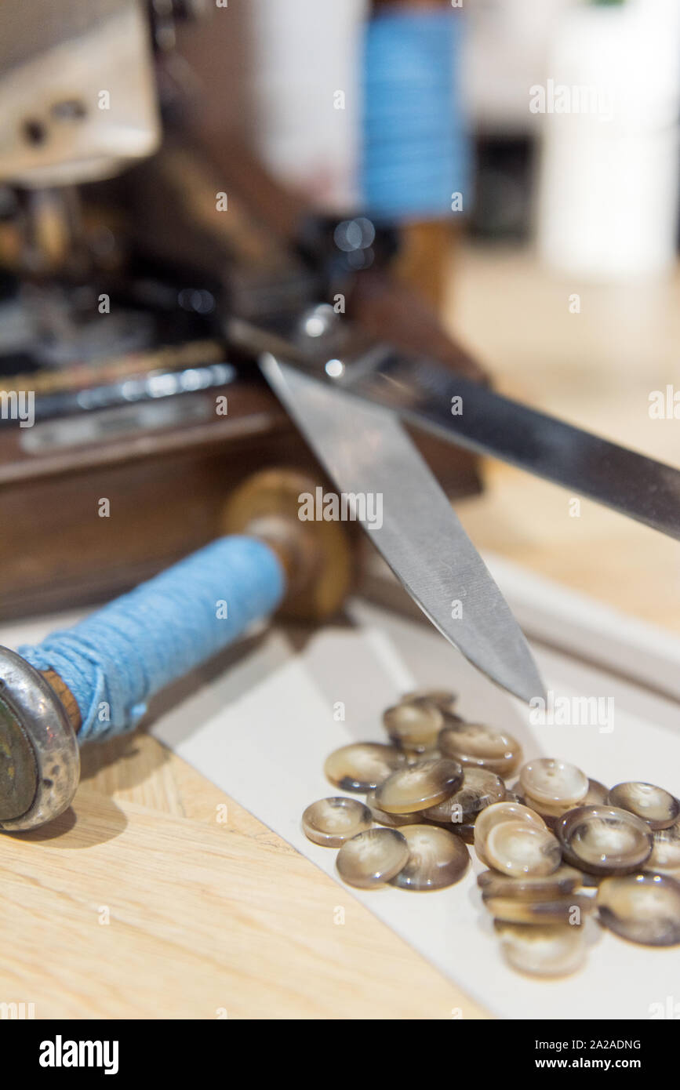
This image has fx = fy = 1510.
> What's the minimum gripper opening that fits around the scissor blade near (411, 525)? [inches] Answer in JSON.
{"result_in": 0.7}
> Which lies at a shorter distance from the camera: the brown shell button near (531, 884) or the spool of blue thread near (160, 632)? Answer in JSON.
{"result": "brown shell button"}
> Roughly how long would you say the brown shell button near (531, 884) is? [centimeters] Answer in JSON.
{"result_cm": 2.0}
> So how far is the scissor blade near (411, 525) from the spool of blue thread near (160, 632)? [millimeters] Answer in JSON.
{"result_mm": 63}
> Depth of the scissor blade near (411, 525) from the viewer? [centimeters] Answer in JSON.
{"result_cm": 34.8}
